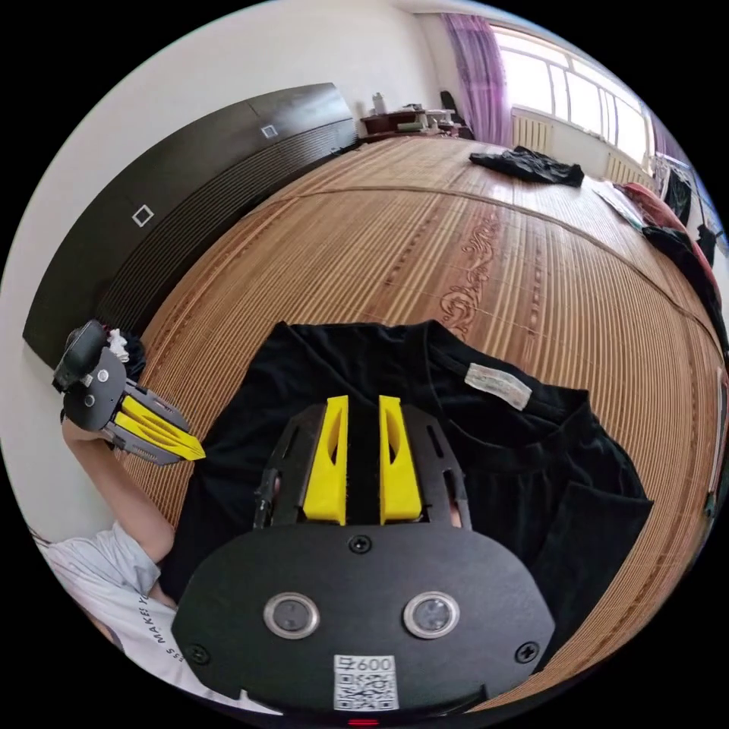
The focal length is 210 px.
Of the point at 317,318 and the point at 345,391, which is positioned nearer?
the point at 345,391

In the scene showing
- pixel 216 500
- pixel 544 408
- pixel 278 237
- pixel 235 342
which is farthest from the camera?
pixel 278 237

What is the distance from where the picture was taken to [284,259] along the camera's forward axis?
0.639m

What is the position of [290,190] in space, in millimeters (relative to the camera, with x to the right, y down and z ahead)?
(-477, -1149, 1020)

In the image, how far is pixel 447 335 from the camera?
1.215 feet

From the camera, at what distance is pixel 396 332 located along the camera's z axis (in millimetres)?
393

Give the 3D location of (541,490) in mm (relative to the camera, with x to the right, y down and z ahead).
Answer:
(271, 182, 234)

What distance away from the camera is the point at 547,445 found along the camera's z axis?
0.251 metres

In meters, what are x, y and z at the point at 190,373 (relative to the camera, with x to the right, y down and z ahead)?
(-0.561, 0.002, 0.554)

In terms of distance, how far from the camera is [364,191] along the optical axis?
71.0 centimetres

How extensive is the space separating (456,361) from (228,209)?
6.118ft

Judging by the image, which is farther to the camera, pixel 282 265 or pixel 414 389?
pixel 282 265

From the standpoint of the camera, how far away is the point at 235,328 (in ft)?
1.862

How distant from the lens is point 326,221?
67.4cm

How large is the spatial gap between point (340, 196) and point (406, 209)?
375mm

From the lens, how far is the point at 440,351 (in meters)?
0.362

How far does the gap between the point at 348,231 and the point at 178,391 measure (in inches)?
30.13

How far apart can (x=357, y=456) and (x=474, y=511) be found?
0.204m

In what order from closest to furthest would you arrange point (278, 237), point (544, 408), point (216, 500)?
point (544, 408) < point (216, 500) < point (278, 237)

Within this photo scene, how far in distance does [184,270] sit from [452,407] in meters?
1.800

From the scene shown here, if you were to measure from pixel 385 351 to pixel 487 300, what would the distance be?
242 mm

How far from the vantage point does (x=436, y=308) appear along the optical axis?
1.356ft

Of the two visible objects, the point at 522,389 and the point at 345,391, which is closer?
the point at 522,389
